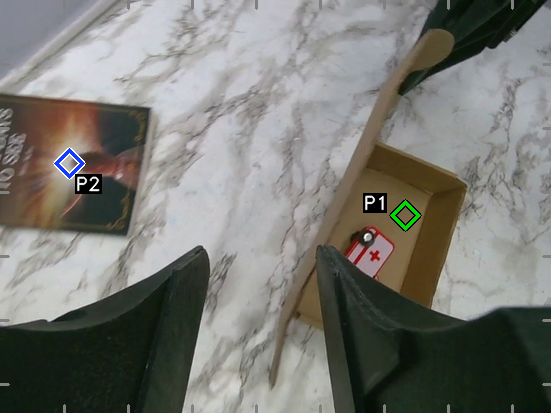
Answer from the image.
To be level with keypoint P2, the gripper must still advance 18.7 cm.
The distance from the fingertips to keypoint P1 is 25.2 cm.
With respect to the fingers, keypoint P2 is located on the left.
